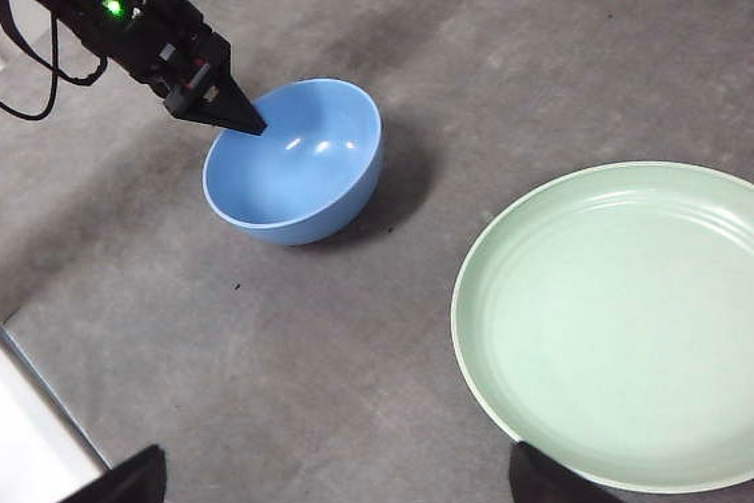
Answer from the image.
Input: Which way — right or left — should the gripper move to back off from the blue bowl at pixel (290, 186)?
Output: right
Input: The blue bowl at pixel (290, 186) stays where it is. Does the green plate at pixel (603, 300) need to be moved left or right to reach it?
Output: left
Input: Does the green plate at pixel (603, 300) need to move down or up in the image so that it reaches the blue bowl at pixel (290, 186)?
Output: up
